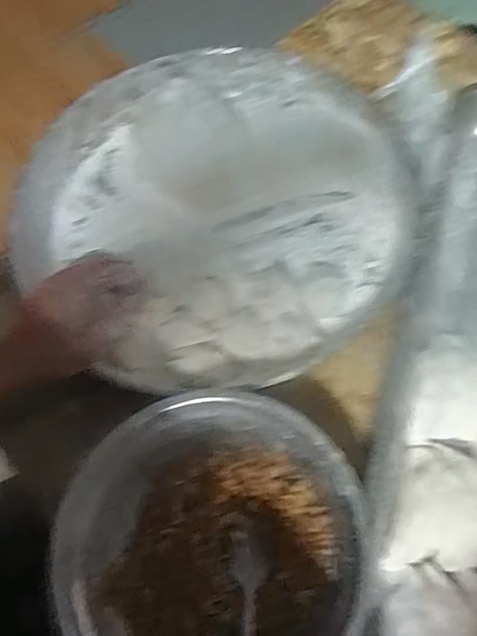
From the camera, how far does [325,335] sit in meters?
0.47

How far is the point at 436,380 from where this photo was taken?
0.43 m

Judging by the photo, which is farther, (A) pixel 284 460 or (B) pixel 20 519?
(B) pixel 20 519

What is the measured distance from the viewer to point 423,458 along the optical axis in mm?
425

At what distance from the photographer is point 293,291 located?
0.50 m

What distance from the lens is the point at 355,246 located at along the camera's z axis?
528 millimetres

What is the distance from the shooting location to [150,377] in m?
0.50

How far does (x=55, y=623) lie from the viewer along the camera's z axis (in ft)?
1.23

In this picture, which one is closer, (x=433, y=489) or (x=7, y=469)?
(x=433, y=489)

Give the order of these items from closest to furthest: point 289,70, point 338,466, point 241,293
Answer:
point 338,466 < point 241,293 < point 289,70

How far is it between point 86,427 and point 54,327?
0.440 feet

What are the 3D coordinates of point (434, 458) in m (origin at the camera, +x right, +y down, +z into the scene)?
(0.161, 0.115, 0.422)

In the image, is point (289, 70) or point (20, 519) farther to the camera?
point (289, 70)

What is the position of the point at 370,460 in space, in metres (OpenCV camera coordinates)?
(0.102, 0.110, 0.400)

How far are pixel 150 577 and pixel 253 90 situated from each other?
515 mm

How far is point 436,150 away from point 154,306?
30.8 cm

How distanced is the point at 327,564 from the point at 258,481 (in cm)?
8.1

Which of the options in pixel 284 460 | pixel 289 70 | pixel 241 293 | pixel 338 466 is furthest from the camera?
pixel 289 70

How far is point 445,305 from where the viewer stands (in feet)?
1.61

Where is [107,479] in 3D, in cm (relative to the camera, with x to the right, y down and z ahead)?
(-10.1, 12.6, 42.1)

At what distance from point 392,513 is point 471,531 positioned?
0.212ft

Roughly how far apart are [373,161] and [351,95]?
0.08 metres

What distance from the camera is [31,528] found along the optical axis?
50.3 centimetres
